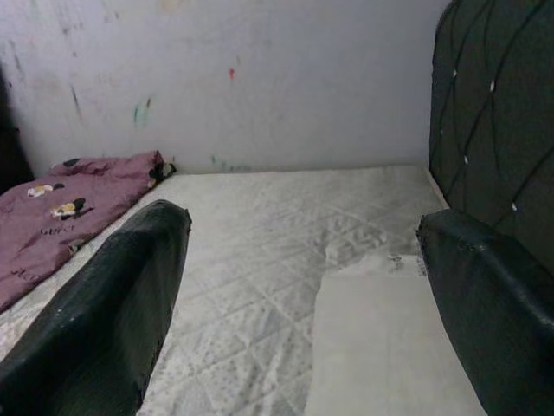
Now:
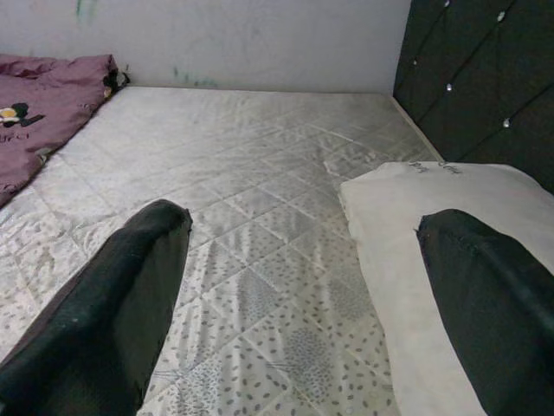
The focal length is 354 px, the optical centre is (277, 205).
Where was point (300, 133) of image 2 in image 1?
[312, 215]
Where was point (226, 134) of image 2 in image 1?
[238, 219]
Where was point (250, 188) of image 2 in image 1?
[237, 279]
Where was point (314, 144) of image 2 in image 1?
[323, 227]
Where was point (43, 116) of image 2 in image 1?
[92, 209]
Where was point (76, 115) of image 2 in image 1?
[116, 207]
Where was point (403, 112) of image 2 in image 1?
[436, 184]
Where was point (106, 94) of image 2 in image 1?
[149, 185]
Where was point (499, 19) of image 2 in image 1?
[491, 89]
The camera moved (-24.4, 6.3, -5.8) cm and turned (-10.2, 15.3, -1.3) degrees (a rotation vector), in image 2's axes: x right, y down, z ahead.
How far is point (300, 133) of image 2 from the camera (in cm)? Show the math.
Match in image 1: (312, 215)
Lens distortion: small
Without the rotation = (312, 215) rotated by (10.2, -15.3, 1.3) degrees = (217, 151)
Parallax in x = 217 − 300 = -83 px
Pixels from centre = 217 − 277 = -60 px
Depth = (focal length × move right − pixels from centre × move ahead) ÷ parallax = (354 × (-24.4) − (-60) × (-5.8)) ÷ (-83) = (-8637.6 − 348) ÷ (-83) = -8985.6 ÷ (-83) = 108.3 cm
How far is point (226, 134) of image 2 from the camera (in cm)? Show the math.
Match in image 1: (238, 219)
Lens distortion: small
Without the rotation = (238, 219) rotated by (10.2, -15.3, 1.3) degrees = (136, 152)
Parallax in x = 136 − 226 = -90 px
Pixels from centre = 136 − 277 = -141 px
Depth = (focal length × move right − pixels from centre × move ahead) ÷ parallax = (354 × (-24.4) − (-141) × (-5.8)) ÷ (-90) = (-8637.6 − 817.8) ÷ (-90) = -9455.4 ÷ (-90) = 105.1 cm
